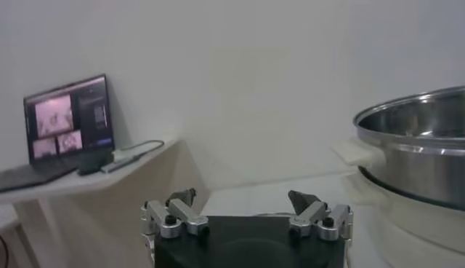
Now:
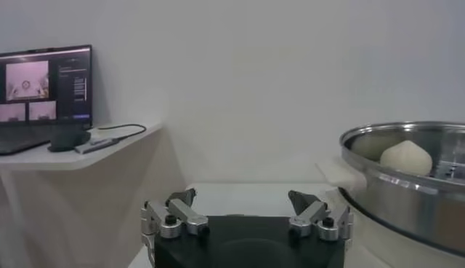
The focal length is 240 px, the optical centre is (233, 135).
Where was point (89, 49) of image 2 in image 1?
[104, 78]
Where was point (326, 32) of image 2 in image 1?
[326, 20]
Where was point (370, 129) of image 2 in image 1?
[384, 106]
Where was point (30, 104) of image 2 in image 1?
[59, 137]
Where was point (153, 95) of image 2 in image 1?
[167, 111]
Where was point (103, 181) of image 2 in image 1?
[132, 201]
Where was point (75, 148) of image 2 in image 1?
[101, 169]
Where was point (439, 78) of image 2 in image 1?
[456, 44]
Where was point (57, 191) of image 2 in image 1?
[91, 216]
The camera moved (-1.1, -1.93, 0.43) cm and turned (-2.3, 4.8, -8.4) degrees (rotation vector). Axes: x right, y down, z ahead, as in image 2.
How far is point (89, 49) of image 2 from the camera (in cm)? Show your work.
Same point in image 1: (104, 78)
Lens distortion: small
Without the rotation = (104, 78) rotated by (2.3, -4.8, 8.4) degrees = (86, 44)
Parallax in y = 44 − 49 = -5 px, too small to triangulate
Depth by eye ≈ 72.8 cm
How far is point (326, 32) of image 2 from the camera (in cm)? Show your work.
Same point in image 1: (326, 20)
Lens distortion: small
Without the rotation = (326, 20) rotated by (2.3, -4.8, 8.4) degrees = (321, 25)
Parallax in y = 25 − 32 = -7 px, too small to triangulate
Depth by eye ≈ 62.2 cm
